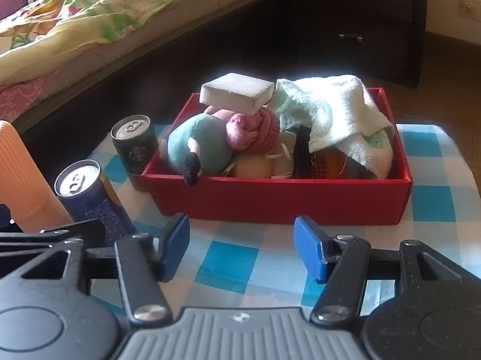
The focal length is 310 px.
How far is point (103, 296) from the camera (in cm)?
28.1
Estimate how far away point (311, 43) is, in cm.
112.2
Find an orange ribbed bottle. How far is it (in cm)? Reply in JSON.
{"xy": [16, 172], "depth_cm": 23.3}
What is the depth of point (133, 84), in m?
0.687
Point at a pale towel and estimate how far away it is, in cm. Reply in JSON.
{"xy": [338, 114], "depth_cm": 30.3}
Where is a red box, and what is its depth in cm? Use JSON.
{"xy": [280, 199], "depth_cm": 30.9}
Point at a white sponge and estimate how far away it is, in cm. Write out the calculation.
Position in the image: (236, 91)
Edge pixels: (201, 85), (269, 100)
Span in pixels = √((269 - 201)² + (100 - 85)²) = 70 px
Actual span ≈ 7.5 cm
Depth = focal length × actual span / span in pixels = 310 × 7.5 / 70 = 33.2 cm
